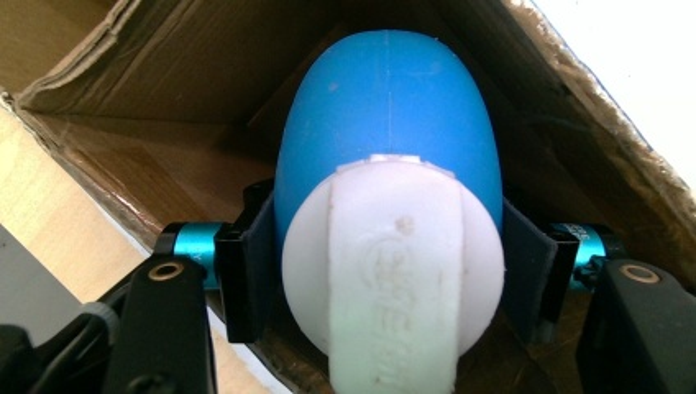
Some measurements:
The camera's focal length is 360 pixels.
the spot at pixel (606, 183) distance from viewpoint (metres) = 0.091
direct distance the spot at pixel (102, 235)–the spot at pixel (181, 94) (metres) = 0.220
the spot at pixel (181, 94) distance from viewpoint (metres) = 0.127
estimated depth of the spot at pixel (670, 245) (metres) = 0.085
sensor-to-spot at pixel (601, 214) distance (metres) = 0.096
